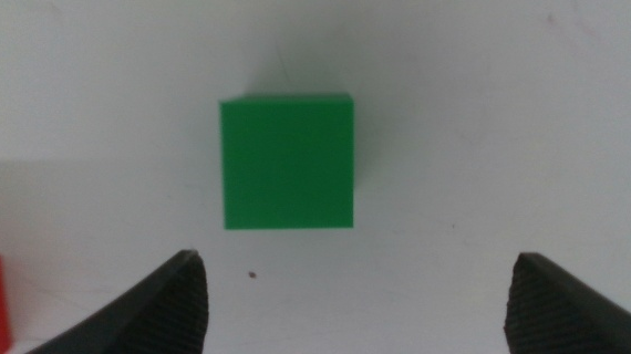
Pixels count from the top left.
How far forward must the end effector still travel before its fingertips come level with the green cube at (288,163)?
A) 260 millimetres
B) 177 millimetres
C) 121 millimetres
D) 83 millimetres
D
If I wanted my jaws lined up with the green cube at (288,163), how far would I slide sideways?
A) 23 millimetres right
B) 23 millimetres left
B
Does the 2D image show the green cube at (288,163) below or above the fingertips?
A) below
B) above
B
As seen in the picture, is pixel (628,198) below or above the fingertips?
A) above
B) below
A
